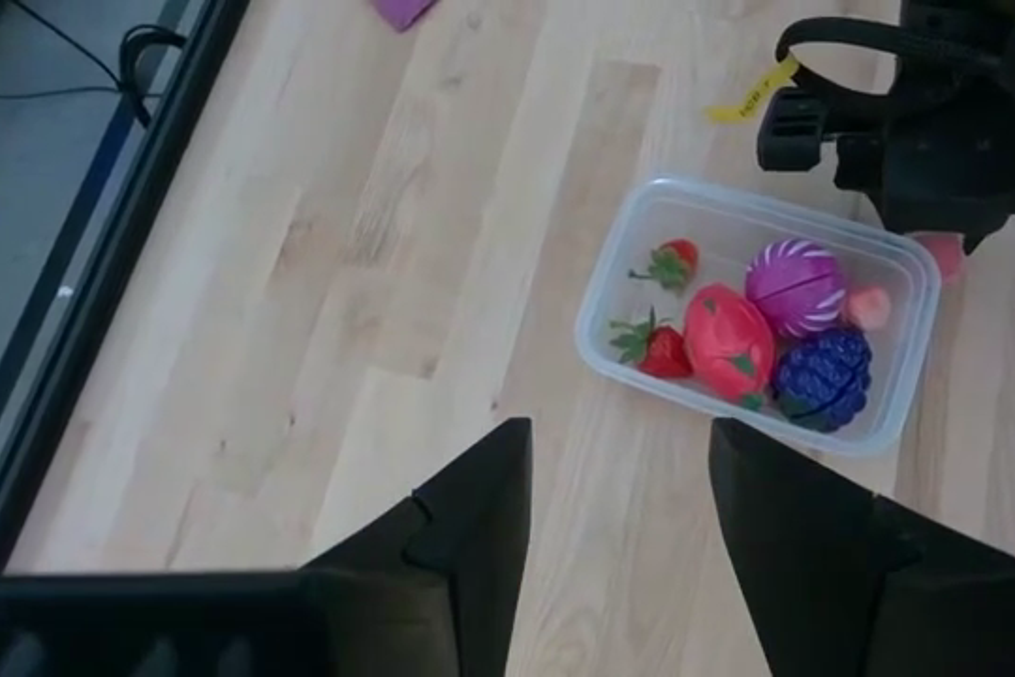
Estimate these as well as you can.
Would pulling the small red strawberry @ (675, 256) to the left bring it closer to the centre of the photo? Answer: Yes
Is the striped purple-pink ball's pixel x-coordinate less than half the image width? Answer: No
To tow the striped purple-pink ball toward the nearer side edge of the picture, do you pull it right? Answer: Yes
